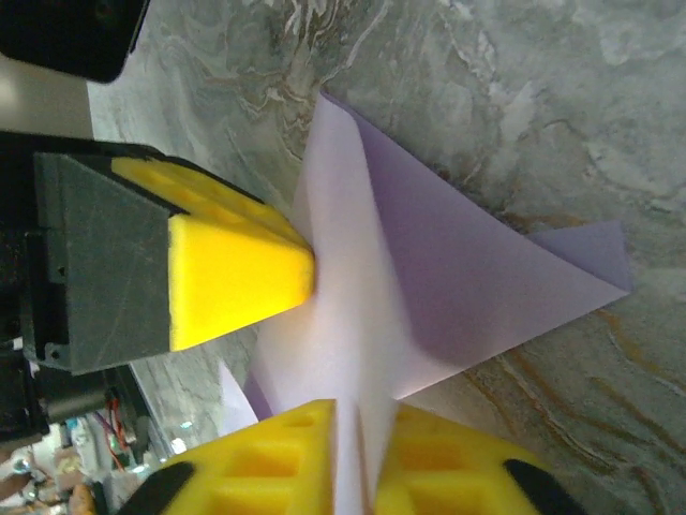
Question: Is the spot at <124, 100> set back farther from the camera than the paper located at <472, 268>?
Answer: yes

Question: Length of the straight line joining the spot at <268, 165> and the paper located at <472, 268>?
Answer: 8.6 cm

Question: Camera-to-spot at <463, 432> range?
Answer: 7.2 cm

Question: What's the camera depth reading for the spot at <268, 165>?
Answer: 14.4 cm

Question: Depth estimate for the spot at <582, 33>, please.
Answer: 6.4 cm

Question: How far is the spot at <11, 327> from me, looking through this camera?
Answer: 12.5 cm

Question: depth of the spot at <145, 184>
Answer: 10.7 cm

Question: How far from the camera would you say the spot at <58, 146> is?
Answer: 11.9 cm

